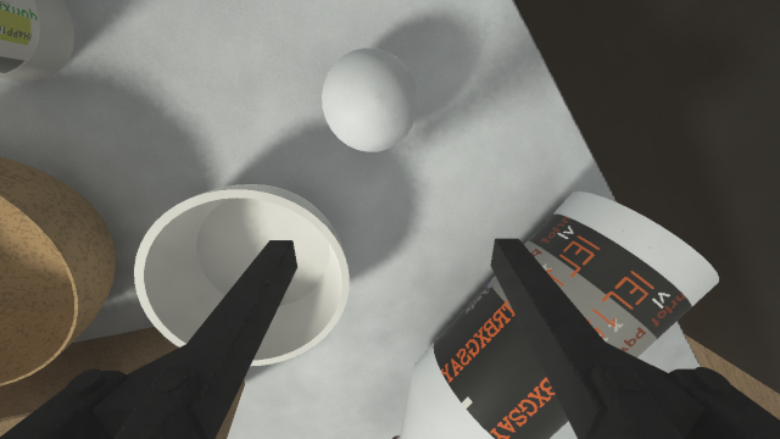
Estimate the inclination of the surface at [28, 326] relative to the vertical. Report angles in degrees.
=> 27 deg
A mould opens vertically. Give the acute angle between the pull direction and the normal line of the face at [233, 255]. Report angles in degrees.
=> 0 deg
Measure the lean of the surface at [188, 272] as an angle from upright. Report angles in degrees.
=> 15 deg
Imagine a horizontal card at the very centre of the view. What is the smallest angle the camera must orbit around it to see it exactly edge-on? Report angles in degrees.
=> 69 deg
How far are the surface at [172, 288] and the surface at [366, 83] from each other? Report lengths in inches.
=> 5 inches
